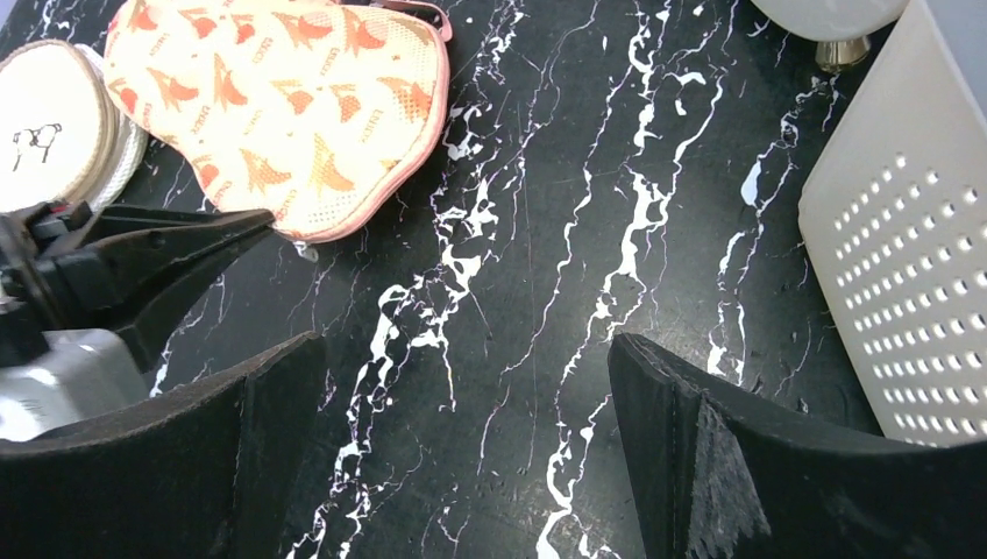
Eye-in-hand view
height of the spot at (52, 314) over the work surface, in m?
approximately 0.169 m
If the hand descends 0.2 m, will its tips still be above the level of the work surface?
no
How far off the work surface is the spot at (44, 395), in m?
approximately 0.194 m
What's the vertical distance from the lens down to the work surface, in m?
approximately 0.291 m
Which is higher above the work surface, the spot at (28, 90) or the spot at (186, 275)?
the spot at (186, 275)
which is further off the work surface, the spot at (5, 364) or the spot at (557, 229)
the spot at (5, 364)
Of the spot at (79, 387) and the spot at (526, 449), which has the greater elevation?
the spot at (79, 387)
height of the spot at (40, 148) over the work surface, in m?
approximately 0.031 m
